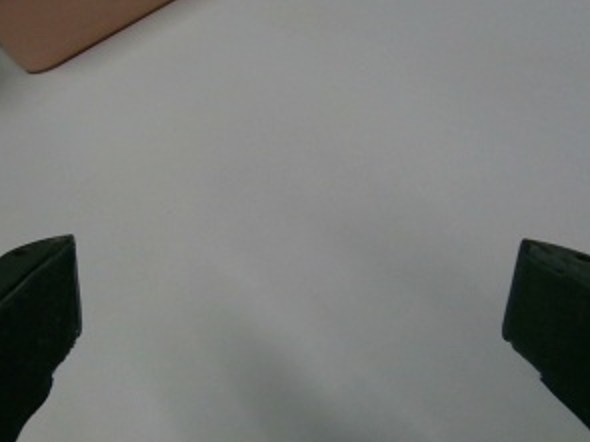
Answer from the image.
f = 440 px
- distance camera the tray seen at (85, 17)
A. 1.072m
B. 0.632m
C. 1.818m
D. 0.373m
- D
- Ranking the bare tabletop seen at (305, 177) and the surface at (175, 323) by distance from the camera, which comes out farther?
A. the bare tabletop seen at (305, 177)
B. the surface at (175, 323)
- A
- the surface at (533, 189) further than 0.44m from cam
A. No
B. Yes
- A
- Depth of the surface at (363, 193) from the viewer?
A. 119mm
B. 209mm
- B
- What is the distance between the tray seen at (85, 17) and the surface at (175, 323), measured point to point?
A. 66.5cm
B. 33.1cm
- B
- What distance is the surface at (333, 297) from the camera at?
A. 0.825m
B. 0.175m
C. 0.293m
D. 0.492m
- B
